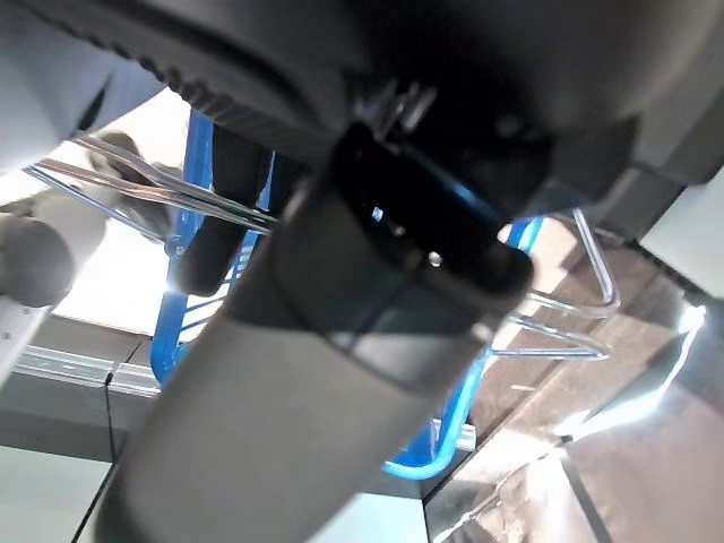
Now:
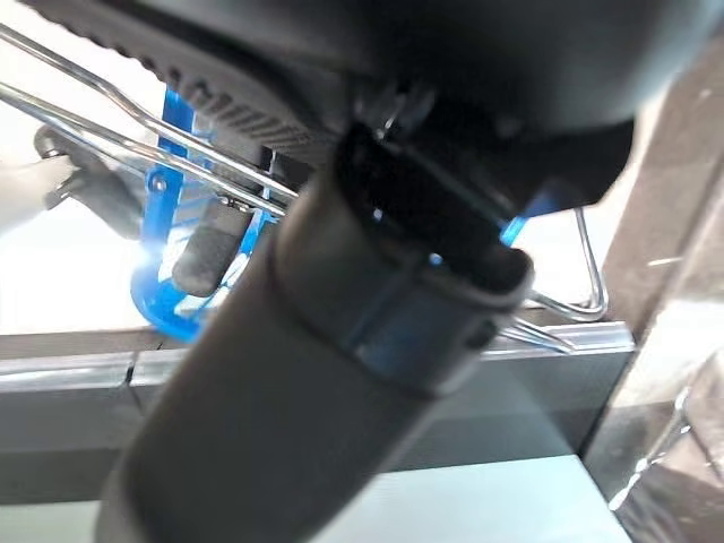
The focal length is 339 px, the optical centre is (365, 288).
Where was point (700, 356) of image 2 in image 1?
[519, 463]
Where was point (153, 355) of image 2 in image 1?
[130, 368]
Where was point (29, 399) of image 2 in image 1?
[20, 378]
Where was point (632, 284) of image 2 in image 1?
[491, 403]
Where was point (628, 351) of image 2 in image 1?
[468, 451]
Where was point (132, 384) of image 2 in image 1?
[109, 386]
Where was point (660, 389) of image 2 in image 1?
[487, 475]
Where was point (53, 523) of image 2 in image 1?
[2, 462]
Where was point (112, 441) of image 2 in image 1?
[76, 419]
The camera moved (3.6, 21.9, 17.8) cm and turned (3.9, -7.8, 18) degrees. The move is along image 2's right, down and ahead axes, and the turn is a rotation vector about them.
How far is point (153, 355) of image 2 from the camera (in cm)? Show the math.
Match in image 1: (130, 368)
Lens distortion: small
Without the rotation = (130, 368) rotated by (-3.9, 7.8, -18) degrees = (224, 444)
Parallax in y = 444 − 355 = 89 px
Pixels from centre = 444 − 288 = 156 px
Depth = (focal length × move down − pixels from centre × move ahead) ÷ parallax = (339 × 21.9 − 156 × 17.8) ÷ 89 = (7424.1 − 2776.8) ÷ 89 = 4647.3 ÷ 89 = 52.2 cm
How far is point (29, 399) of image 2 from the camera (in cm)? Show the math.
Match in image 1: (20, 378)
Lens distortion: small
Without the rotation = (20, 378) rotated by (-3.9, 7.8, -18) degrees = (137, 479)
Parallax in x = 137 − 29 = 108 px
Pixels from centre = 137 − 365 = -228 px
Depth = (focal length × move right − pixels from centre × move ahead) ÷ parallax = (339 × 3.6 − (-228) × 17.8) ÷ 108 = (1220.4 − (-4058.4)) ÷ 108 = 5278.8 ÷ 108 = 48.9 cm
